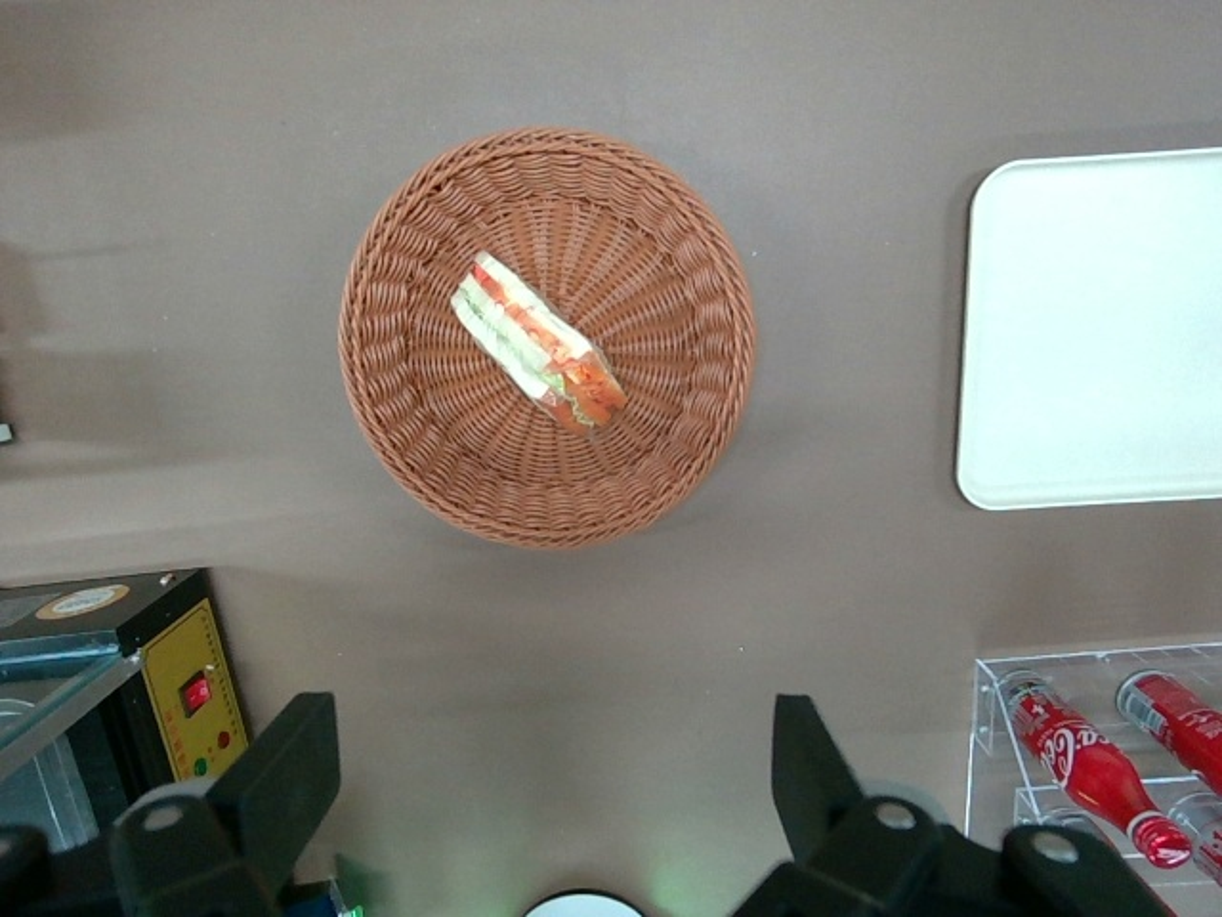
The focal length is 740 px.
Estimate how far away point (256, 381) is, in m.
0.583
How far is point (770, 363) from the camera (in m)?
0.575
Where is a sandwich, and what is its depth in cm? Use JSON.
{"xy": [537, 342], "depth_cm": 46.7}
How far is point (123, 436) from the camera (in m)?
0.595
